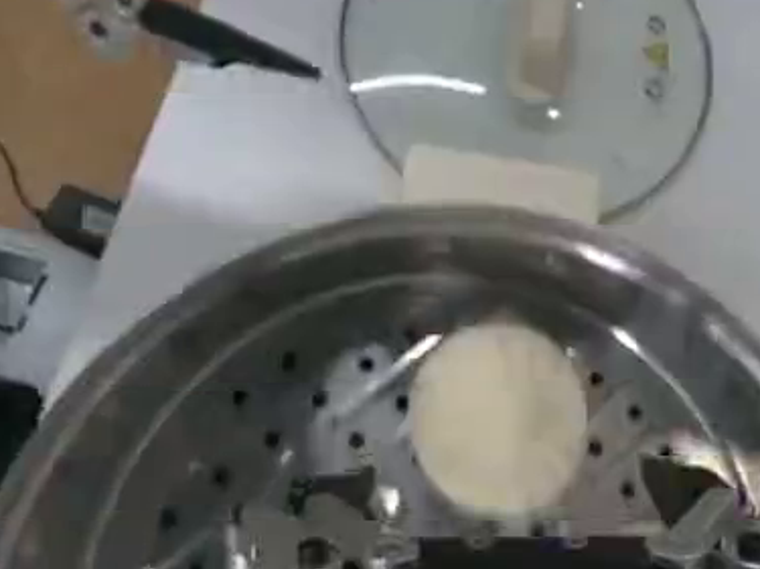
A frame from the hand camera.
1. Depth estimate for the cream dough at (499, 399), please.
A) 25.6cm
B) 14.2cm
A
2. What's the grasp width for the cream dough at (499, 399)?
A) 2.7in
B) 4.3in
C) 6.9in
A
